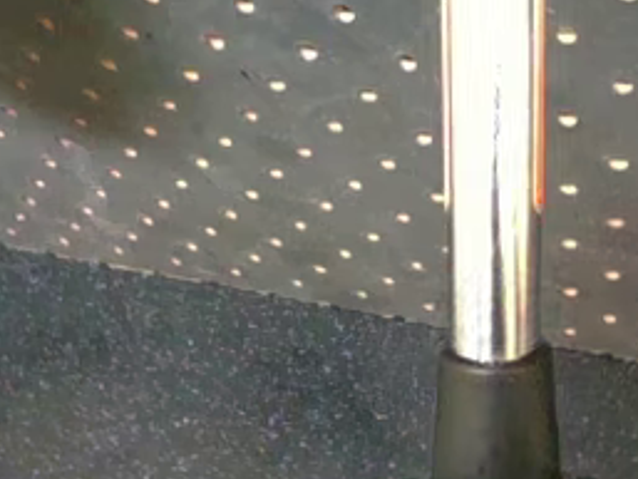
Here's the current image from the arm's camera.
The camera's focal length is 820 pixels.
Q: At which pixel can you see a chrome shaft, and how far away, in inches?
A: (492, 68), 3.2 in
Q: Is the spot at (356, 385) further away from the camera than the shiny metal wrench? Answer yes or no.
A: No shiny metal wrench in view, so I can't say.
Q: The spot at (266, 363) and the spot at (279, 127): which one is nearer to the camera? Reply in plain English.
A: The spot at (279, 127) is closest.
